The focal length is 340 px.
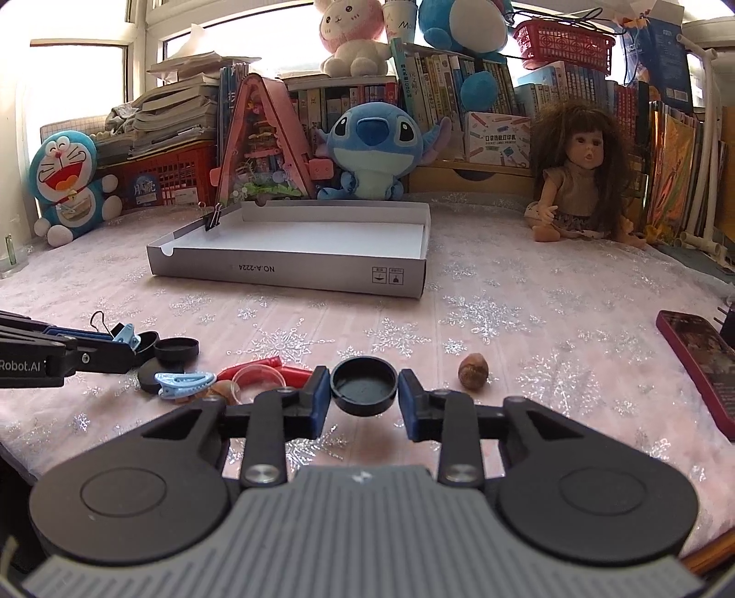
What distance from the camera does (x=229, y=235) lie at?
45.8 centimetres

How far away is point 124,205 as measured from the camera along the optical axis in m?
0.639

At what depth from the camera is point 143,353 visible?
0.660ft

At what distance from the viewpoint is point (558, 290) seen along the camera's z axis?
0.304m

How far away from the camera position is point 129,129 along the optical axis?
0.568m

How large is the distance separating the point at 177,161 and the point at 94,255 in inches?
11.00

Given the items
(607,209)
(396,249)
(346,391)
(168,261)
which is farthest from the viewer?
(607,209)

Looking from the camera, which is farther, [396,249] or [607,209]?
[607,209]

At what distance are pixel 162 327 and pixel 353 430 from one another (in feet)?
0.613

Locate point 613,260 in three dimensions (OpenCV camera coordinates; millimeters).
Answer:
(338, -43, 372)

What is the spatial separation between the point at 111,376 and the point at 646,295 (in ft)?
1.675

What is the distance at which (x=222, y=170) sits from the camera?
506mm

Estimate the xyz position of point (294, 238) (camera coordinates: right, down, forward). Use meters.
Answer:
(-0.090, -0.072, 0.441)

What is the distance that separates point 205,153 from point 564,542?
2.346 ft

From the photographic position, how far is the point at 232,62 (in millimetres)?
567

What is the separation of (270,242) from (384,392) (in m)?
0.328

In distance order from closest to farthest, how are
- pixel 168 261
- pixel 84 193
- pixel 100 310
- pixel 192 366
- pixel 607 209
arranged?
pixel 192 366, pixel 100 310, pixel 168 261, pixel 607 209, pixel 84 193

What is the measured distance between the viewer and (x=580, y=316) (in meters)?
0.260

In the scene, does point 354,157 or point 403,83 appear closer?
point 354,157

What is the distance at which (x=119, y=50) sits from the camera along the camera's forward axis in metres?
0.607

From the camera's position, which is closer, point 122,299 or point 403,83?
point 122,299

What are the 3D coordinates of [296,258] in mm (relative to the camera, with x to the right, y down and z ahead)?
(-58, -29, 293)

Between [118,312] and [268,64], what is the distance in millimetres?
689
